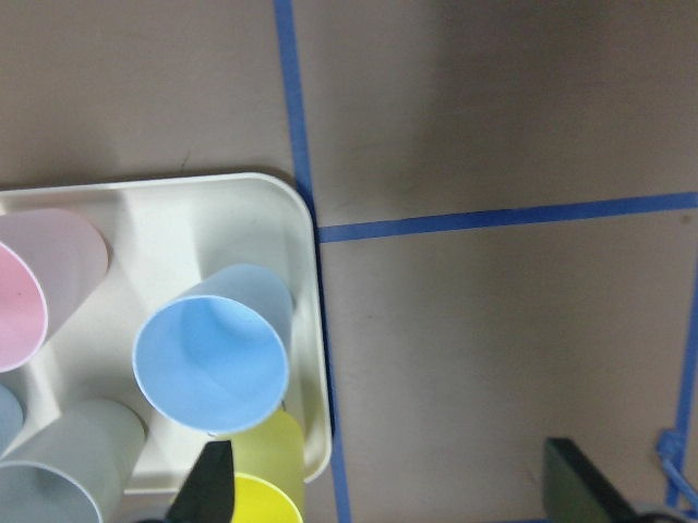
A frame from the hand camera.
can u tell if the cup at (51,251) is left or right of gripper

left

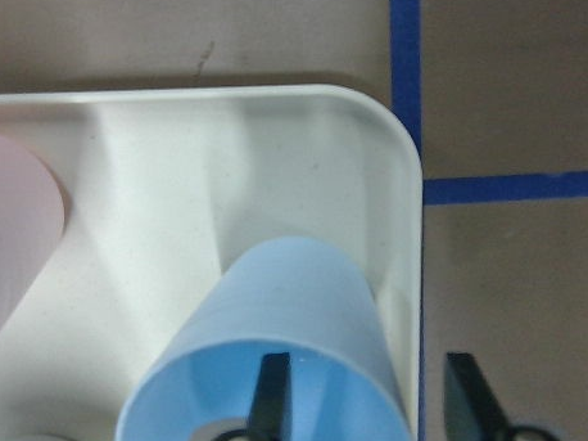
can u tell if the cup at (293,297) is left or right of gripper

left

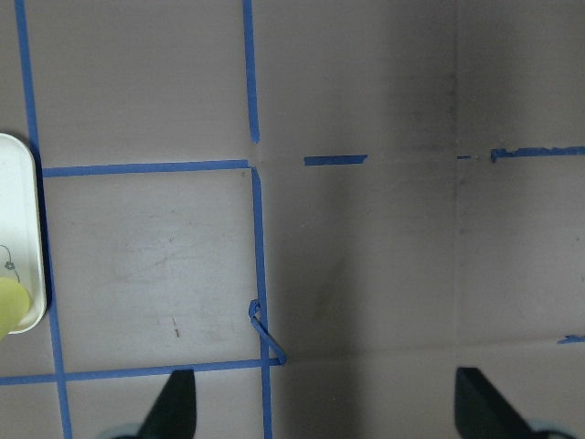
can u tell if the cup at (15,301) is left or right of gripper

left

